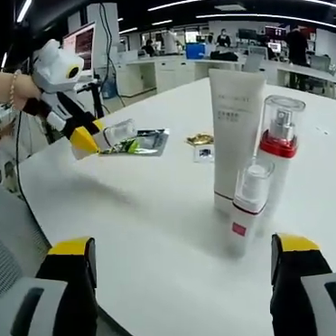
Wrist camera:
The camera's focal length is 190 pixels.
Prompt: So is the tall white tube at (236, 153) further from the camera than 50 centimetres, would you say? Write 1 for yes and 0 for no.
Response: 0

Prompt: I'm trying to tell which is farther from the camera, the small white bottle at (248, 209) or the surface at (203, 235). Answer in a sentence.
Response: Of the two, the small white bottle at (248, 209) and the surface at (203, 235), the farther is the surface at (203, 235).

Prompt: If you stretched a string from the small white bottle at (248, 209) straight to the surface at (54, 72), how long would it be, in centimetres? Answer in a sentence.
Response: Going straight from the small white bottle at (248, 209) to the surface at (54, 72) covers 31.8 centimetres.

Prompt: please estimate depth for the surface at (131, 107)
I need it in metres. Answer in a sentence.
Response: From where the picture was taken, the surface at (131, 107) is about 0.724 metres away.

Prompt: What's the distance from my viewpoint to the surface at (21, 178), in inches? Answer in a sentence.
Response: The surface at (21, 178) has a depth from the camera of 15.5 inches.

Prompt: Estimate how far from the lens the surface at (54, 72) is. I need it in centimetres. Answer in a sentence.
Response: The range from the camera to the surface at (54, 72) is 23.2 centimetres.

